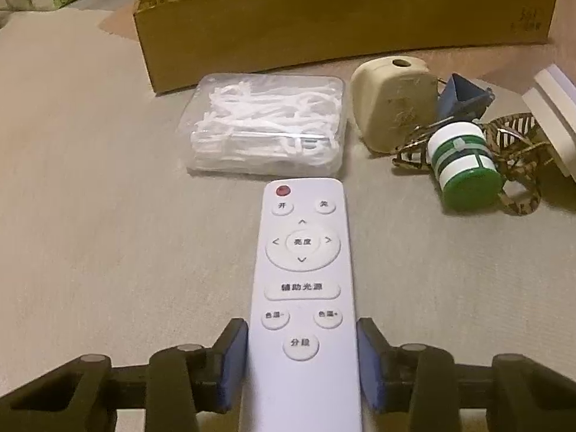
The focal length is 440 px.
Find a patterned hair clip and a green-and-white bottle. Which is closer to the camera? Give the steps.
Patterned hair clip: at (516, 179), depth ~ 21.4 cm
Green-and-white bottle: at (466, 167), depth ~ 19.2 cm
Depths: 19.2 < 21.4
Closer to the camera: green-and-white bottle
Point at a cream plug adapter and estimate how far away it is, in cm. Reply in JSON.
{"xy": [392, 102], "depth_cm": 21.5}
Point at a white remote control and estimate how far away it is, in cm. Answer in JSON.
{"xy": [303, 285], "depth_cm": 16.0}
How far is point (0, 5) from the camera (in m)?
0.507
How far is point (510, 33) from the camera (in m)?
0.318
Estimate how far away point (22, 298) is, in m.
0.183
